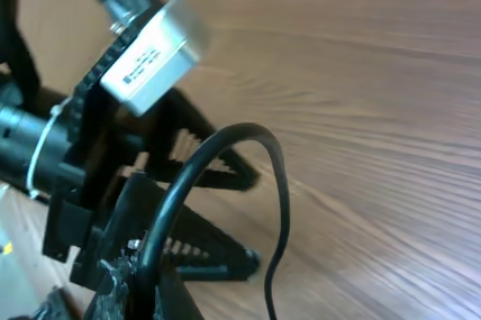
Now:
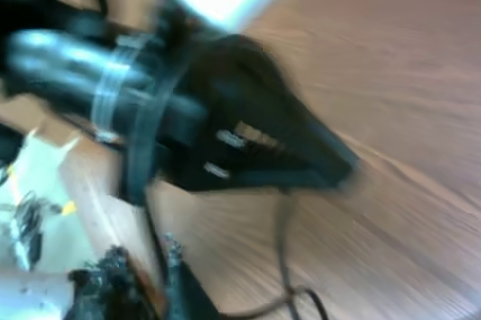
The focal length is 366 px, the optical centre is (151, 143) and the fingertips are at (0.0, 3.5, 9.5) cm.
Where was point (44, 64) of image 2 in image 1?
out of view
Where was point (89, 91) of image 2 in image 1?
[21, 156]
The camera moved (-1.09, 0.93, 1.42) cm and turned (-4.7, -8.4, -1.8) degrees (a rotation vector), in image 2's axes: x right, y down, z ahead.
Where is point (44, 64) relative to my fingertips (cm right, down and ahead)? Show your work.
Match in image 1: out of view, so can't triangulate
Estimated depth ≈ 18.4 cm
Right of the camera = (x - centre x) * depth / focal length = (44 - 151) * 18.4 / 366 = -5.4 cm
Down from the camera = (y - centre y) * depth / focal length = (64 - 143) * 18.4 / 366 = -4.0 cm
Offset = (right, down, depth) - fingertips = (-5.4, -4.0, 18.4) - (0.0, 3.5, 9.5) = (-5.4, -7.5, 8.9) cm
If I closed now, would that point be between the fingertips? no
